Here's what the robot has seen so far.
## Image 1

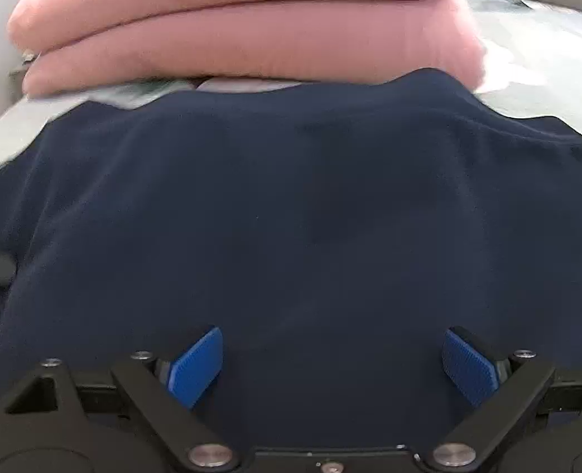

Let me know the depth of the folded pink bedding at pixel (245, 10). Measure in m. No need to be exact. About 0.37 meters
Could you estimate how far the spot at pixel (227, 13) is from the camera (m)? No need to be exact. About 0.37 meters
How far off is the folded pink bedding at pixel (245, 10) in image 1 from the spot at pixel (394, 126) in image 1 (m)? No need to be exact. About 0.25 meters
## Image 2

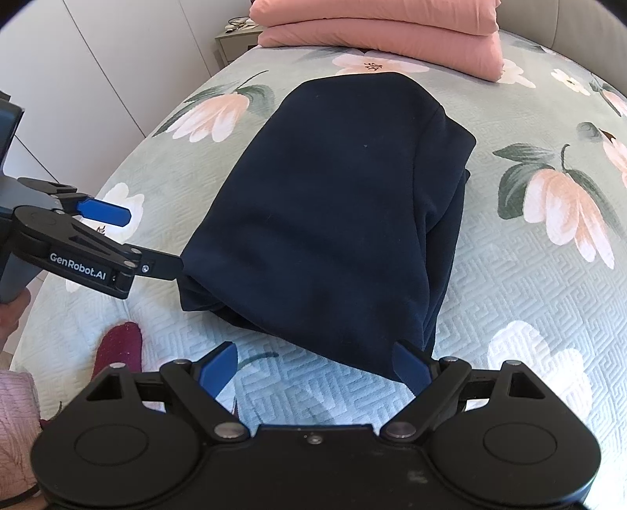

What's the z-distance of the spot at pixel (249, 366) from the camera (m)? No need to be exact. About 0.23 meters
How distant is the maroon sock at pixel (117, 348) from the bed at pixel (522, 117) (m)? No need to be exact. About 0.66 meters
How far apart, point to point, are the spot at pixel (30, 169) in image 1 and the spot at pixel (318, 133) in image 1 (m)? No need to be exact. About 0.21 meters
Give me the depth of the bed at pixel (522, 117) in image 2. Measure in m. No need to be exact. About 0.35 meters
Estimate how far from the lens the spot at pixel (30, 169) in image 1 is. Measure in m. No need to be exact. About 0.26 meters
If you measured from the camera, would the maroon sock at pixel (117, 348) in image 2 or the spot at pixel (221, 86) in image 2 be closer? The maroon sock at pixel (117, 348) in image 2
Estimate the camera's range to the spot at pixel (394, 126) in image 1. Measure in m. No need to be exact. About 0.22 meters
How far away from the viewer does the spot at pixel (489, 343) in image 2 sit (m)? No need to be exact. About 0.22 meters
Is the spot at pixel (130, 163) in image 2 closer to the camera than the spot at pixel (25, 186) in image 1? No
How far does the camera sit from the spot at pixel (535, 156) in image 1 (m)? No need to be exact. About 0.21 meters
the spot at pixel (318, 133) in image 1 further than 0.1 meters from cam Yes
